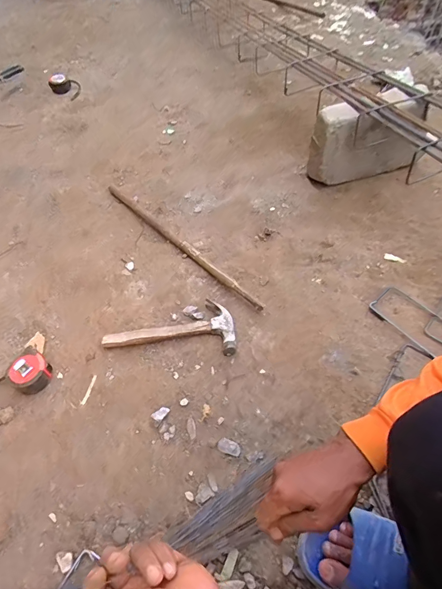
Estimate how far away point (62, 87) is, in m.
1.427
